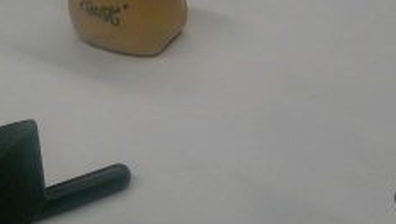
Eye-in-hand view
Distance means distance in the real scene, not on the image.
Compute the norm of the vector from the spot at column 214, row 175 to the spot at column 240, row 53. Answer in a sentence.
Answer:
From the spot at column 214, row 175 to the spot at column 240, row 53 it is 11.7 centimeters.
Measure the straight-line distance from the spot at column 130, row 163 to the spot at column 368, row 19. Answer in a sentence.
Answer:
The direct distance between the spot at column 130, row 163 and the spot at column 368, row 19 works out to 24.4 centimeters.
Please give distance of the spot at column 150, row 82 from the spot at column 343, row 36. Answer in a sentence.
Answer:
From the spot at column 150, row 82 to the spot at column 343, row 36 it is 15.8 centimeters.
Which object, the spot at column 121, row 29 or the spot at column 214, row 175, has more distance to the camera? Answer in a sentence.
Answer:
In terms of distance to the camera, between the spot at column 121, row 29 and the spot at column 214, row 175 the larger belongs to the spot at column 121, row 29.
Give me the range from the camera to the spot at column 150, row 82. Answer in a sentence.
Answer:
As far as I can tell, the spot at column 150, row 82 is 23.7 centimeters from the camera.
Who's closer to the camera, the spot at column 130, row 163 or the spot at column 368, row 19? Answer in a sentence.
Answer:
Comparing the spot at column 130, row 163 and the spot at column 368, row 19, the smaller distance from the camera belongs to the spot at column 130, row 163.
